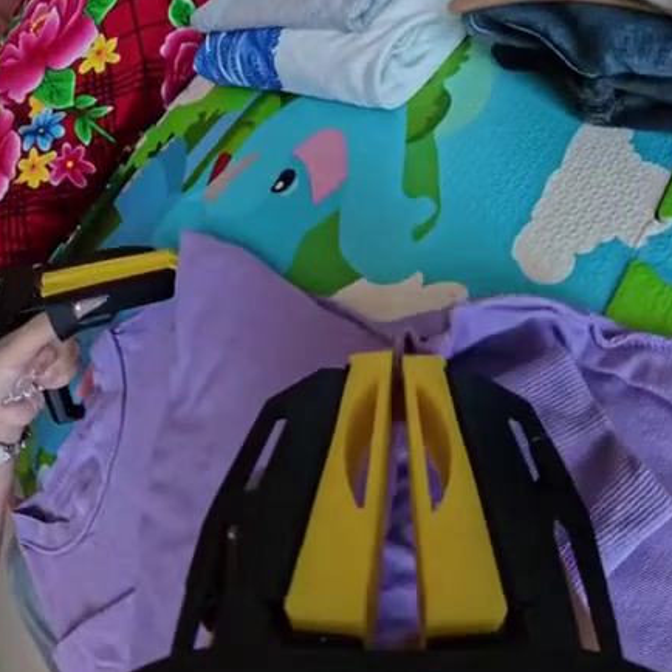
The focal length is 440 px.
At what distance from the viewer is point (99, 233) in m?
0.614

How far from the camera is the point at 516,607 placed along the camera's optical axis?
55 mm

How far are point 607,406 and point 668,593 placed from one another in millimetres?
97

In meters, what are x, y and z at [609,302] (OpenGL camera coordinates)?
(0.153, 0.021, -0.215)

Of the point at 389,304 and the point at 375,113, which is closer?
the point at 389,304

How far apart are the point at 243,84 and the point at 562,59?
0.423 m

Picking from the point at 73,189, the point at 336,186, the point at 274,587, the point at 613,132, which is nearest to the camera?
the point at 274,587

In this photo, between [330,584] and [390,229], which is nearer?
[330,584]

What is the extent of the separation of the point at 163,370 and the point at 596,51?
1.369ft

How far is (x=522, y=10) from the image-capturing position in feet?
0.774

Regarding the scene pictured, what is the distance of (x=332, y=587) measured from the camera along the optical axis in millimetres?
62

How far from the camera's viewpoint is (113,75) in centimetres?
62.0

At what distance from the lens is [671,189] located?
0.710 feet

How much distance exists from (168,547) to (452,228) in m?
0.321

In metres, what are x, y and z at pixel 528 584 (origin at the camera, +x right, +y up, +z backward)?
(0.030, -0.039, -0.057)

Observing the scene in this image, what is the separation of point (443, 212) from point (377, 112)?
0.521ft

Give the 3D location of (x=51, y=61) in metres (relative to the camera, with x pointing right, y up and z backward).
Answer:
(-0.529, 0.499, -0.621)

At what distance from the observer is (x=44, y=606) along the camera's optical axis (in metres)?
0.391

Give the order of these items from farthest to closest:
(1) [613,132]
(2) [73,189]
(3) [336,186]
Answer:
1. (2) [73,189]
2. (3) [336,186]
3. (1) [613,132]

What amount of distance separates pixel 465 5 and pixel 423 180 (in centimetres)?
14.0

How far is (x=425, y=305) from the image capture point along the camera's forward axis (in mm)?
281

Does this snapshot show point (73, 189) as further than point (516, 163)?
Yes

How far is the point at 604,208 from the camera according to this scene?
0.779ft
